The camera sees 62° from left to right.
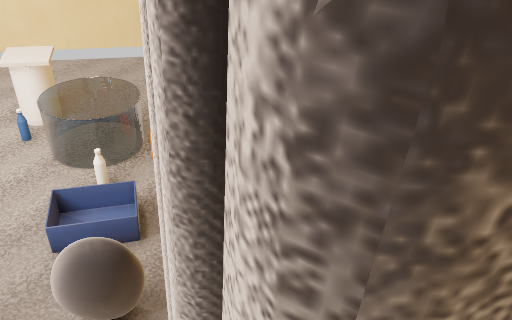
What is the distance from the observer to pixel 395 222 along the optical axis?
0.125 metres

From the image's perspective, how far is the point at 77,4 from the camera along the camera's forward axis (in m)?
4.373

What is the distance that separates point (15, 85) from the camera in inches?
121.43

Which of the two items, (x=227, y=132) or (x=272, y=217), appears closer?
(x=272, y=217)

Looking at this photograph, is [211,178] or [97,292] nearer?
[211,178]

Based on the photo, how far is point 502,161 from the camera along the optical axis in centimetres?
11.3

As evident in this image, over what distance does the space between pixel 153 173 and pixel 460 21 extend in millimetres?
2843

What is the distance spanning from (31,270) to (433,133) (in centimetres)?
238.8

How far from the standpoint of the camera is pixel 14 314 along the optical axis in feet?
6.263

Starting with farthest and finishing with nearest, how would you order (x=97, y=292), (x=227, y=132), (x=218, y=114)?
1. (x=97, y=292)
2. (x=218, y=114)
3. (x=227, y=132)

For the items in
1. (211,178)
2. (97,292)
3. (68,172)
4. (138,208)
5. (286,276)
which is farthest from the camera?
(68,172)

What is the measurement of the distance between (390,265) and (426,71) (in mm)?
65

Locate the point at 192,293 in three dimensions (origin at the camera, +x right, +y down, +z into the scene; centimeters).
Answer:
(-8.2, 17.3, 54.8)

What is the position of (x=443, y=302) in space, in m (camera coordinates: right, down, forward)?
(0.064, 0.049, 0.146)

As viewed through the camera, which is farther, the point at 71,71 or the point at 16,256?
the point at 71,71

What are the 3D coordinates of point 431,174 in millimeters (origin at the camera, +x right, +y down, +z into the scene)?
(48, 4, 115)

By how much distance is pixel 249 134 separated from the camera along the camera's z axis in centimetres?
15.3

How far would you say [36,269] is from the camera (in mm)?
2124

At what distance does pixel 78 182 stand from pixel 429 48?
287.3 centimetres

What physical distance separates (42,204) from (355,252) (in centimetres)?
272.8

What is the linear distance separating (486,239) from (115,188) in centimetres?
249.9

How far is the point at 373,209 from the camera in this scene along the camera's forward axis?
12.5 centimetres

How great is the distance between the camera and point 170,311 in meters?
1.050
